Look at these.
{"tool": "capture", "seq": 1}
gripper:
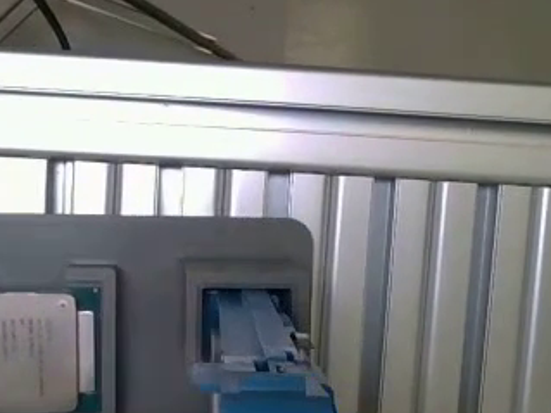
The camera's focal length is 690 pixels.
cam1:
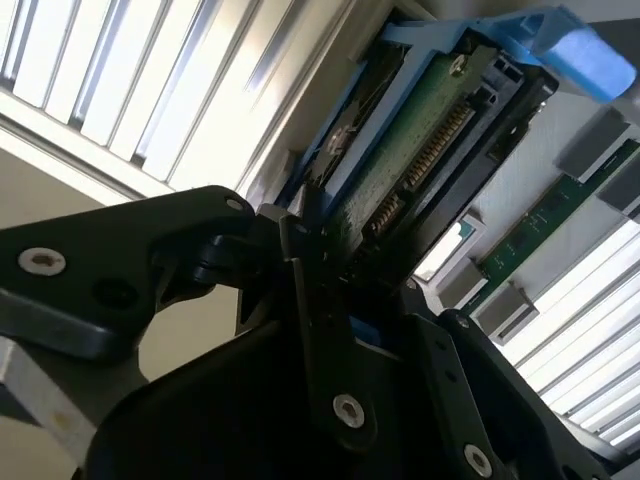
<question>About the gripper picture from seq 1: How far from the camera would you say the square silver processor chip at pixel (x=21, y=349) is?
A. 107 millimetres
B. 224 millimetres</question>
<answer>B. 224 millimetres</answer>
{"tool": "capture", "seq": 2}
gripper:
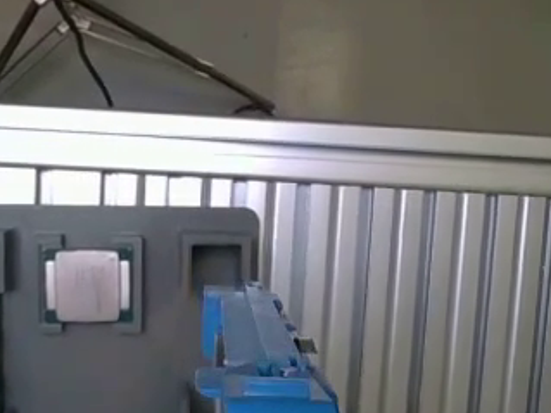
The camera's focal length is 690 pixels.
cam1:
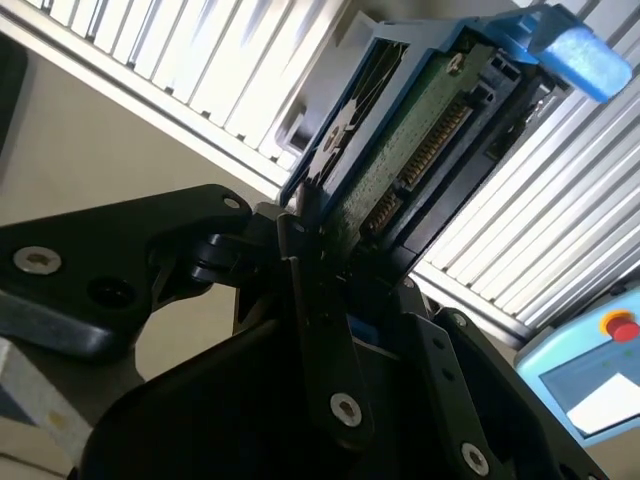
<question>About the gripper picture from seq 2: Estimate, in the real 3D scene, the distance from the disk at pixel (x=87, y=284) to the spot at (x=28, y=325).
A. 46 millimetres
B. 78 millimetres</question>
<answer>A. 46 millimetres</answer>
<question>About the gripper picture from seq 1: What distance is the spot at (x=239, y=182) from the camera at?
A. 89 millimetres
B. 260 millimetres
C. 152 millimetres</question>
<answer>B. 260 millimetres</answer>
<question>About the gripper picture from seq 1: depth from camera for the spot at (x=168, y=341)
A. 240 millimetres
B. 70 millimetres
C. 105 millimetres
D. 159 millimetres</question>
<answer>A. 240 millimetres</answer>
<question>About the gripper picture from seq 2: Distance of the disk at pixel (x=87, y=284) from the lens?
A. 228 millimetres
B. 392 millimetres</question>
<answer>B. 392 millimetres</answer>
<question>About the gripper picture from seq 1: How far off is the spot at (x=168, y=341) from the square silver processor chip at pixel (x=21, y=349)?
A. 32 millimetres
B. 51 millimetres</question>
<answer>B. 51 millimetres</answer>
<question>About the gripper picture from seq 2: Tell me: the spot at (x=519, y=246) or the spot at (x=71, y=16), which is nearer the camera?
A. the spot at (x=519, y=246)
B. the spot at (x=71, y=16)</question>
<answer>A. the spot at (x=519, y=246)</answer>
